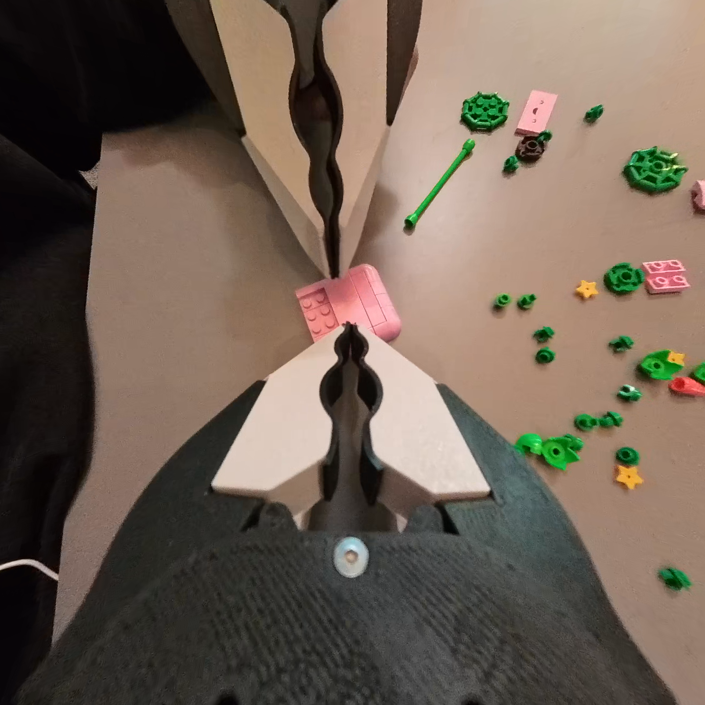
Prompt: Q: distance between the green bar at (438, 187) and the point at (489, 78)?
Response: 9.7 cm

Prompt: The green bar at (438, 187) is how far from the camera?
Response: 18.0 cm

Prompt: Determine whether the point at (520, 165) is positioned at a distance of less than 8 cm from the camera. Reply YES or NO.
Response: NO

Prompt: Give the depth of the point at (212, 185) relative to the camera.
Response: 20.3 cm

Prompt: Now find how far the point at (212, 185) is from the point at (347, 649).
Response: 24.4 cm

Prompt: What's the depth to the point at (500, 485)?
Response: 6.5 cm

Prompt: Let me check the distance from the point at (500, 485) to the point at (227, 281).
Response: 17.8 cm

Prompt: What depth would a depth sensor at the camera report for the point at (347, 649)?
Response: 4.0 cm

